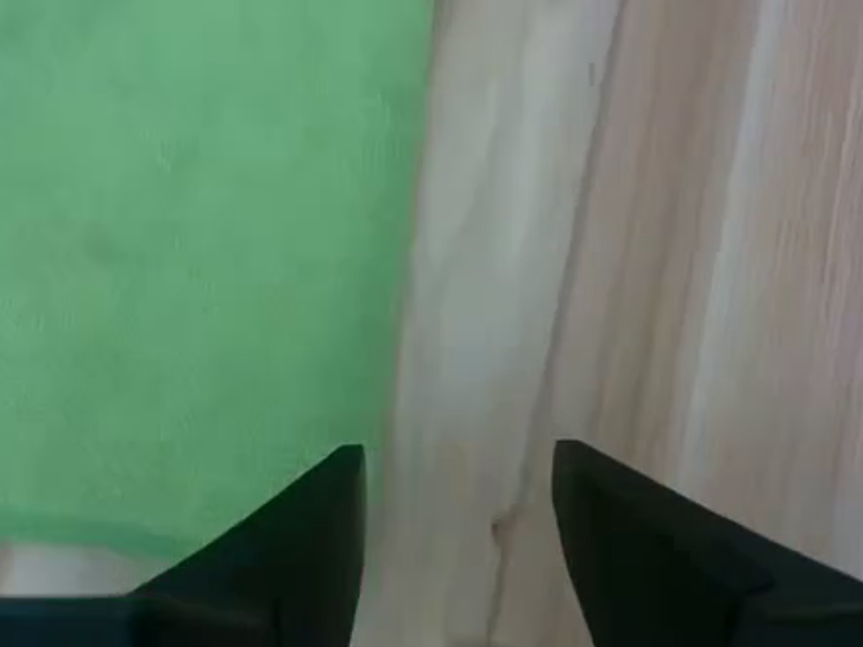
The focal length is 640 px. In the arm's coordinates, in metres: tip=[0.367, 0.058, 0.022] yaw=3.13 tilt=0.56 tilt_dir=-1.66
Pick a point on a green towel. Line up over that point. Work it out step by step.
Green towel: at (87, 183)
Going straight down, the gripper lands at: (439, 476)
Offset right in the image ≈ -0.078 m
Offset up in the image ≈ 0.065 m
Image right, in the arm's axes = (cos(yaw), sin(yaw)) = (cos(3.13), sin(3.13)) = (-1.000, 0.012)
Image up, in the arm's axes = (-sin(yaw), cos(yaw)) = (-0.012, -1.000)
Move = offset right × image right + offset up × image up = -0.078 × (-1.000, 0.012) + 0.065 × (-0.012, -1.000) = (0.077, -0.066) m
New position = tip + move = (0.367, 0.058) + (0.077, -0.066) = (0.444, -0.008) m
Distance to move = √(0.077² + (-0.066)²) = 0.101 m
Lined up already (within 0.02 m)? 0.101 ≥ 0.02, so no
